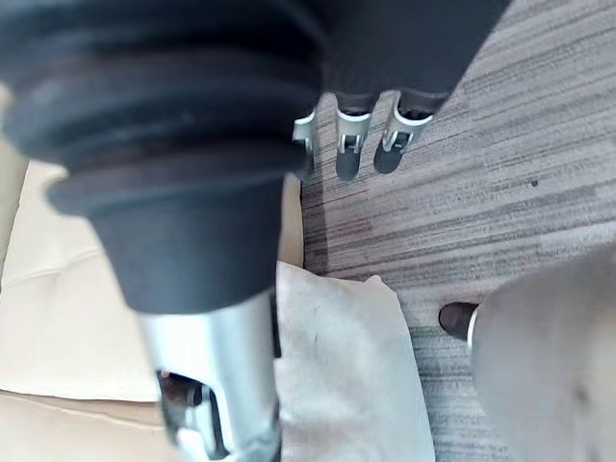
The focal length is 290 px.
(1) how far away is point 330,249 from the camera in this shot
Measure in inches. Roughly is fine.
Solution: about 27 inches
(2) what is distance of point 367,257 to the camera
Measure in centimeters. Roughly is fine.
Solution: about 63 centimeters
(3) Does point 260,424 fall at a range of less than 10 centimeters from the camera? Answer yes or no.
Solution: yes
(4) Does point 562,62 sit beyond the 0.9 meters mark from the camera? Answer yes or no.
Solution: no
